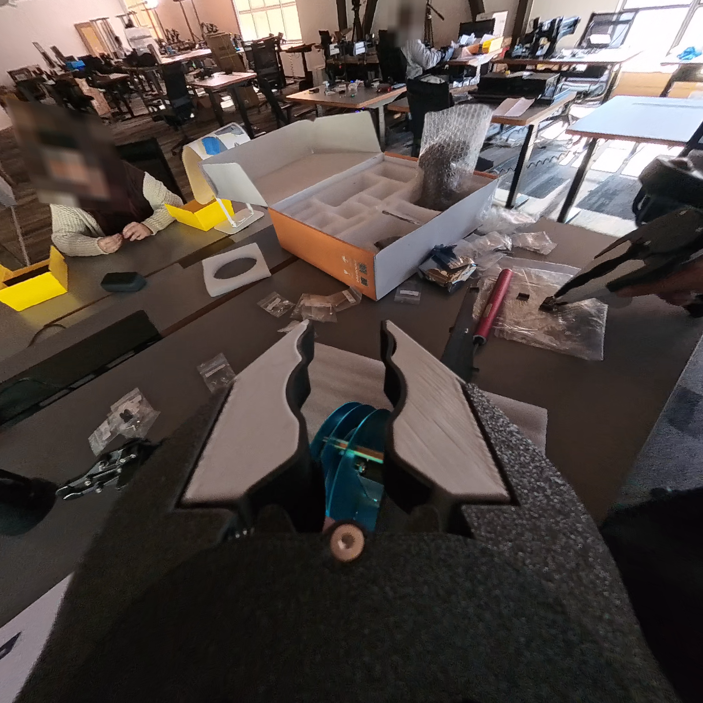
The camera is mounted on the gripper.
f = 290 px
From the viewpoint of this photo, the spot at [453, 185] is fifty-six centimetres away.
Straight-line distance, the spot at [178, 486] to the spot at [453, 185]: sixty-five centimetres.
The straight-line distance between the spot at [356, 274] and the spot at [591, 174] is three hundred seventy-eight centimetres.
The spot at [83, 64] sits four hundred ninety-three centimetres from the camera.
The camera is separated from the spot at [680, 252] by thirty-two centimetres.
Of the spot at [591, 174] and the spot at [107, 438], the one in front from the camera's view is the spot at [107, 438].
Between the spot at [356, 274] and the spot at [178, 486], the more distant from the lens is the spot at [356, 274].
